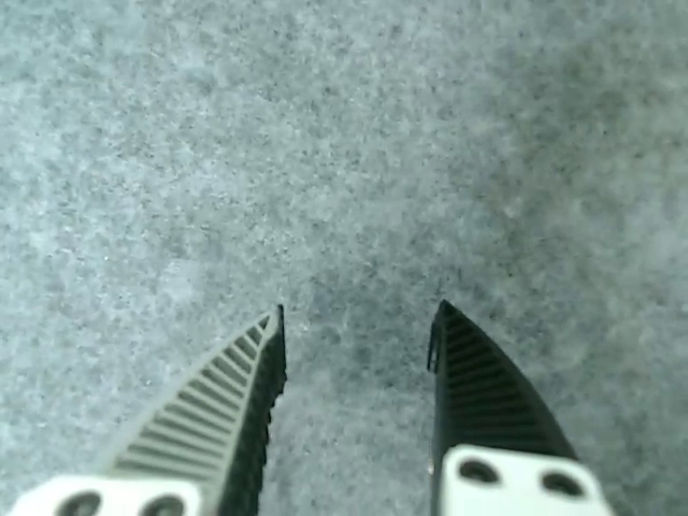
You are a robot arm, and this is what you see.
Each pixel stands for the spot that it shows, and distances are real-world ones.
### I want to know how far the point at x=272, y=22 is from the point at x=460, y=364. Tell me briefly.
Around 11.2cm, point to point.

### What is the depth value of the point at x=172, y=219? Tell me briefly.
Its depth is about 15.9cm.

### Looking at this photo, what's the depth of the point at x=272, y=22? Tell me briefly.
Approximately 14.7cm.

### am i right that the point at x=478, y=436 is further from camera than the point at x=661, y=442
no

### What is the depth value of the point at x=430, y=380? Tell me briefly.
Somewhere near 16.8cm.

